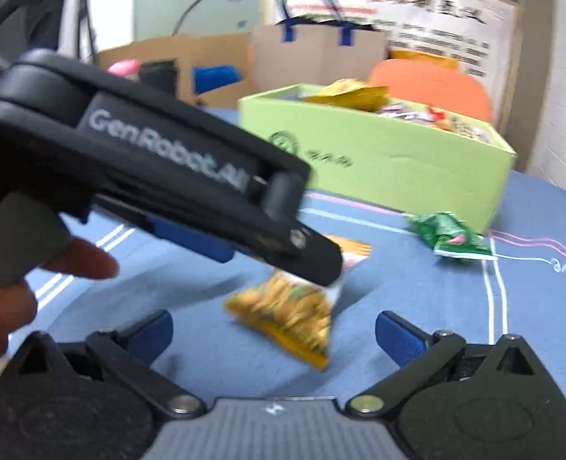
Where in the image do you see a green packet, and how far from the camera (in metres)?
[452, 236], 0.221 metres

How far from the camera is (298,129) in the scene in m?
0.307

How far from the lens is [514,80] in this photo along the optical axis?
0.781 metres

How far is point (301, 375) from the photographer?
0.492ft

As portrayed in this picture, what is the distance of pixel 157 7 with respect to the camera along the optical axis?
1213 mm

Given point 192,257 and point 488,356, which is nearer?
point 488,356

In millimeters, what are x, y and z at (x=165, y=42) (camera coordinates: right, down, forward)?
(-285, -463, 628)

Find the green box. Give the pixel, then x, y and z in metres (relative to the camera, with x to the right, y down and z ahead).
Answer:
(372, 155), at (0.086, -0.072, 0.286)

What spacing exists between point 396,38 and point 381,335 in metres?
1.130

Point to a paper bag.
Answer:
(318, 55)

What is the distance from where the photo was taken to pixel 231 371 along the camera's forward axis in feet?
0.494

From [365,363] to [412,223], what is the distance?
13.8 centimetres

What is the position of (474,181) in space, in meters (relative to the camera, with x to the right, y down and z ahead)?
(0.178, -0.046, 0.249)

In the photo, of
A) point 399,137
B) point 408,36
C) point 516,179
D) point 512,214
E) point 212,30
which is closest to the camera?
point 399,137

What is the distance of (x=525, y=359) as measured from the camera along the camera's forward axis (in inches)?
2.51

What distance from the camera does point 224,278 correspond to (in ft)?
0.689

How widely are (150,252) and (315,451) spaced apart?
21.8 cm

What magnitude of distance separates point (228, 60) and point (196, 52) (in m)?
0.131

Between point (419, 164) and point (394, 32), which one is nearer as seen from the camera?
point (419, 164)

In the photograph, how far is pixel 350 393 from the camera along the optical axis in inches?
5.54
